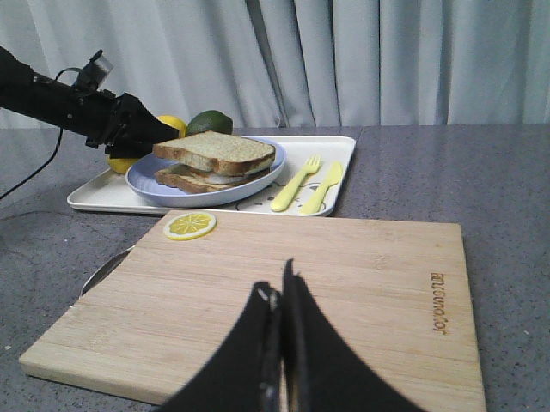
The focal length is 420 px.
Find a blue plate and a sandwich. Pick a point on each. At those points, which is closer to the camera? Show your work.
Blue plate: at (140, 175), depth ≈ 61.3 cm
Sandwich: at (215, 160), depth ≈ 52.3 cm
Depths: 52.3 < 61.3
Answer: sandwich
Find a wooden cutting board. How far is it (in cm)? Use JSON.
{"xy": [388, 281], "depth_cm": 35.6}
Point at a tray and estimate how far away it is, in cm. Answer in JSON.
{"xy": [107, 193], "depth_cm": 62.5}
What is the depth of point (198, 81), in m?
0.837
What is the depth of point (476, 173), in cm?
55.7
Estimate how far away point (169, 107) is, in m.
0.892
